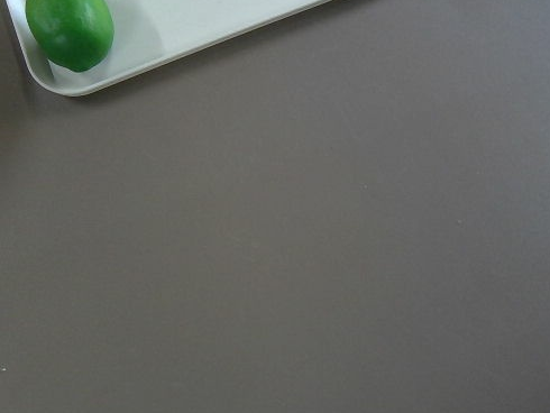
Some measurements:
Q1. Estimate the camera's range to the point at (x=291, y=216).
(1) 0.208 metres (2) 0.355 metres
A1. 2

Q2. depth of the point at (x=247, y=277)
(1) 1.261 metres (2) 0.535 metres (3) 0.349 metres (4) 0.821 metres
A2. 3

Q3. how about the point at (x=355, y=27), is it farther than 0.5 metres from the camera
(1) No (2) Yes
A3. 1

